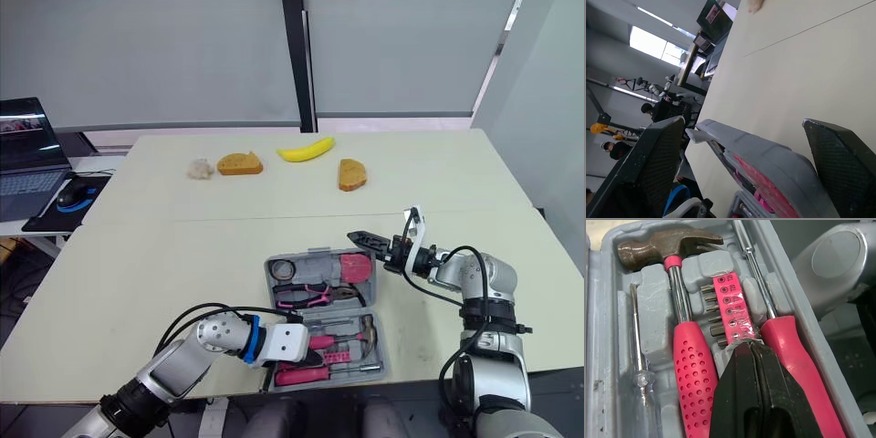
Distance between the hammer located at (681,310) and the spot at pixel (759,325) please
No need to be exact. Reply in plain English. Going straight from the hammer located at (681,310) to the spot at pixel (759,325) covers 5 cm.
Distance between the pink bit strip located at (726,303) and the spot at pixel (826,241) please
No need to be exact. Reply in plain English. Going straight from the pink bit strip located at (726,303) to the spot at pixel (826,241) covers 21 cm.
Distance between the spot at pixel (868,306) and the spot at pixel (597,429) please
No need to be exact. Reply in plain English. Going straight from the spot at pixel (868,306) to the spot at pixel (597,429) covers 30 cm.
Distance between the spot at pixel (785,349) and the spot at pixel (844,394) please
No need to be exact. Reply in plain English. Going straight from the spot at pixel (785,349) to the spot at pixel (844,394) covers 4 cm.
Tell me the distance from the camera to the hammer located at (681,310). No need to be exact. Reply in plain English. The picture puts the hammer located at (681,310) at a depth of 11 cm.
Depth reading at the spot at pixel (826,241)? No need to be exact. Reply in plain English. The camera depth at the spot at pixel (826,241) is 25 cm.
